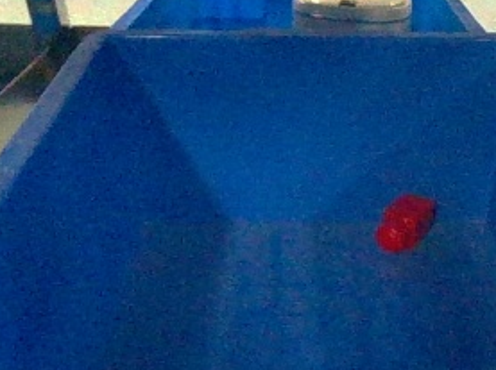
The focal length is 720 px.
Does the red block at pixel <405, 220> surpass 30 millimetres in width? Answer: Yes.
